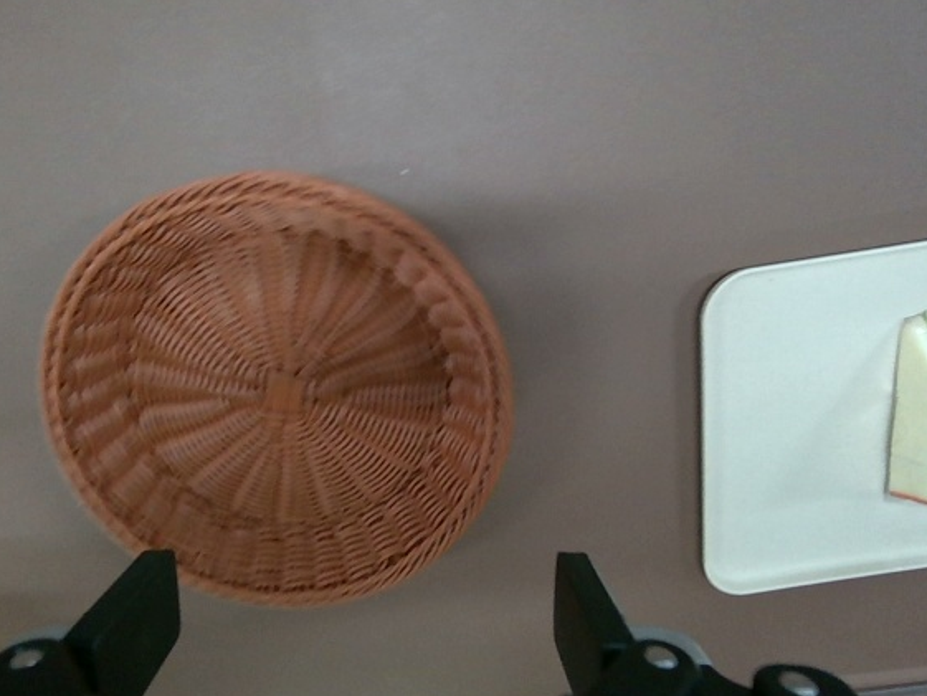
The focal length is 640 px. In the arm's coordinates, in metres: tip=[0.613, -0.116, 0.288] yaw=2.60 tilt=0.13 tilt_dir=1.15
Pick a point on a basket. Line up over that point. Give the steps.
Basket: at (276, 376)
Going straight down, the gripper lands at: (391, 317)
Offset right in the picture ≈ -0.078 m
Offset up in the picture ≈ -0.041 m
Picture right, in the arm's axes = (cos(yaw), sin(yaw)) = (cos(2.60), sin(2.60)) = (-0.857, 0.516)
Picture up, in the arm's axes = (-sin(yaw), cos(yaw)) = (-0.516, -0.857)
Move = offset right × picture right + offset up × picture up = -0.078 × (-0.857, 0.516) + (-0.041) × (-0.516, -0.857) = (0.088, -0.005) m
New position = tip + move = (0.613, -0.116) + (0.088, -0.005) = (0.701, -0.121) m
Distance to move = √(0.088² + (-0.005)²) = 0.088 m
Lined up already (within 0.02 m)? 0.088 ≥ 0.02, so no
